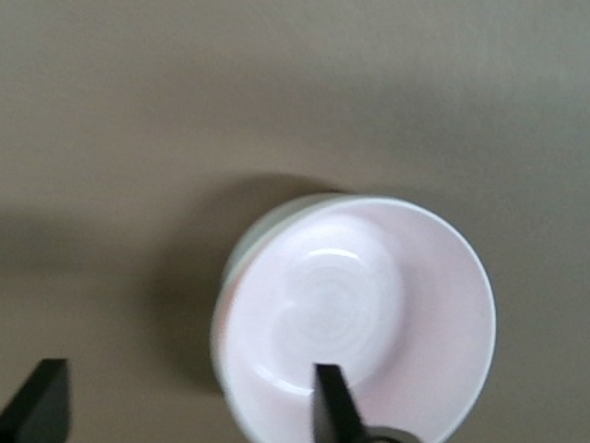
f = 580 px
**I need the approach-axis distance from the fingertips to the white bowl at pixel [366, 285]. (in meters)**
Approx. 0.104 meters.

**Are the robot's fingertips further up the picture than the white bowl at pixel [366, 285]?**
No.

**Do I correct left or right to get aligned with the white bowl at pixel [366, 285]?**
Right.

